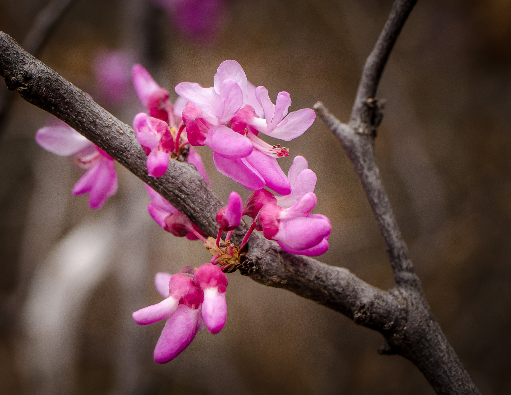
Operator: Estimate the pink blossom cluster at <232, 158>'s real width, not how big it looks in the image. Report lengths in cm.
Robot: 3.2 cm.
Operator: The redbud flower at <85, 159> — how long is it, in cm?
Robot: 1.5 cm.
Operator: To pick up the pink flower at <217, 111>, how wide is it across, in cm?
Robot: 0.8 cm.
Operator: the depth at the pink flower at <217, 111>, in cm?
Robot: 4.5 cm.
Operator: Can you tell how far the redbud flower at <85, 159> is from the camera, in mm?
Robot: 59 mm.
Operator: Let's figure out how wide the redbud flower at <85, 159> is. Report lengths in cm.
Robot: 0.8 cm.
